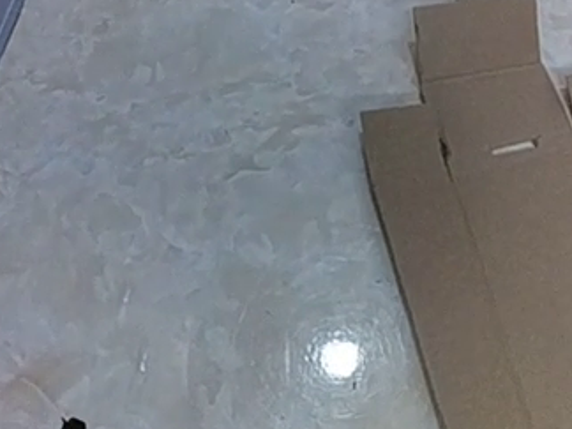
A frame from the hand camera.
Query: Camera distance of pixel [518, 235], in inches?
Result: 13.5 in
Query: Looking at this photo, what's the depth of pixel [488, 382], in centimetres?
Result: 31.6 cm
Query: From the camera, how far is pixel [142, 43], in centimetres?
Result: 41.0 cm
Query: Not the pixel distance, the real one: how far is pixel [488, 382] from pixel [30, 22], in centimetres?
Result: 39.4 cm
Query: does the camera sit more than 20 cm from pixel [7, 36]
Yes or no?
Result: yes
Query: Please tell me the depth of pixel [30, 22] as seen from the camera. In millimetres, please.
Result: 425 mm
